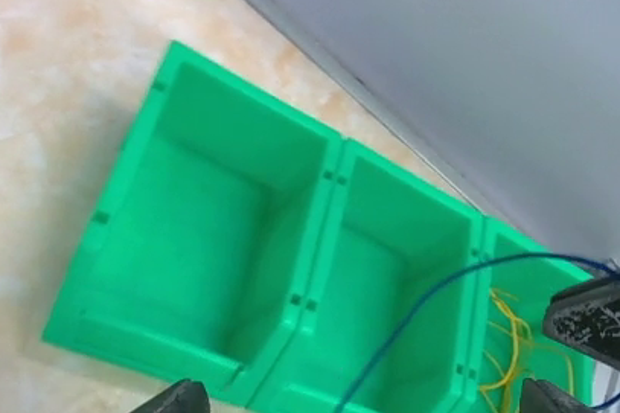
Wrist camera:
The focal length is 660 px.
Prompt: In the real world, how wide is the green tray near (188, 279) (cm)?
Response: 12.1cm

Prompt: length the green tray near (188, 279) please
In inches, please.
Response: 7.2in

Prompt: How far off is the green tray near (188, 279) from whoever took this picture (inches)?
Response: 16.9in

